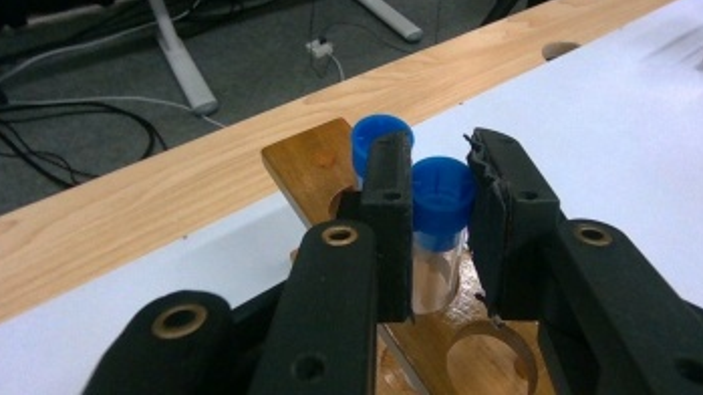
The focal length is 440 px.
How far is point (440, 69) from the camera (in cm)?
38.9
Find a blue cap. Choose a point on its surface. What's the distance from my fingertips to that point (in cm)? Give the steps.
Where the fingertips would meet: at (436, 183), depth ~ 11.4 cm
Blue cap: at (444, 188), depth ~ 9.3 cm
Ahead = object depth - fingertip depth = 9.3 - 11.4 = -2.1 cm
Right of the fingertips ~ 0.0 cm
Down from the fingertips ~ 0.0 cm
Total distance = sqrt(ahead**2 + right**2 + down**2) = sqrt((-2.1)**2 + 0.0**2 + 0.0**2) = 2.1 cm
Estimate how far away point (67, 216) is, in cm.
26.7
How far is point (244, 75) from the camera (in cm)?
141.2
